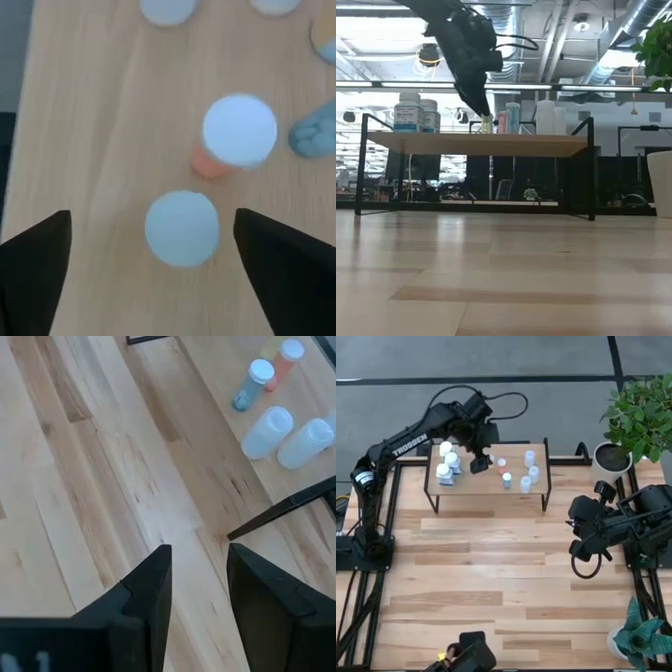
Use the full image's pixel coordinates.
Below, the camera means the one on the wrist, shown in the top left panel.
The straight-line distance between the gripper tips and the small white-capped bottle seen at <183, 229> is 12 mm.
